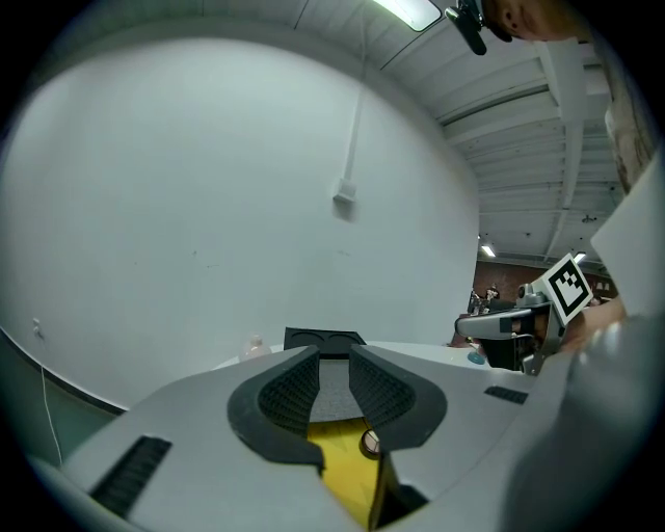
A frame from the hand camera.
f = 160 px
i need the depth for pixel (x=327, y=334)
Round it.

39 cm

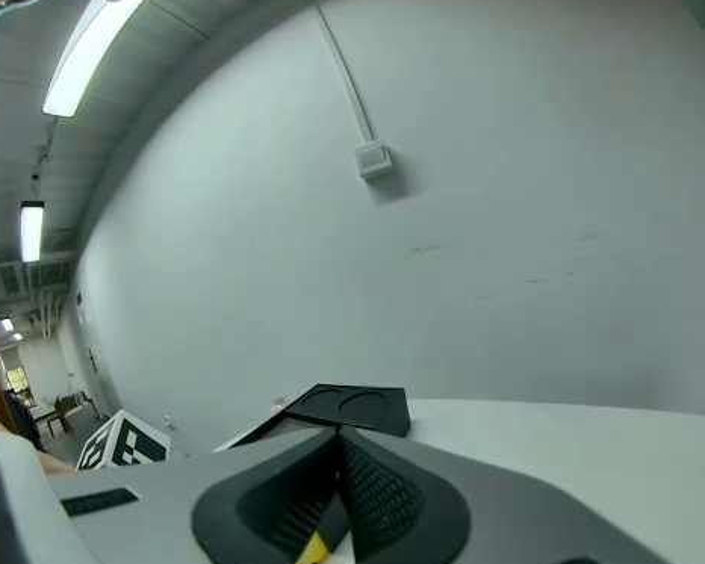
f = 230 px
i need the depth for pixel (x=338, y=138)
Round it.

65 cm

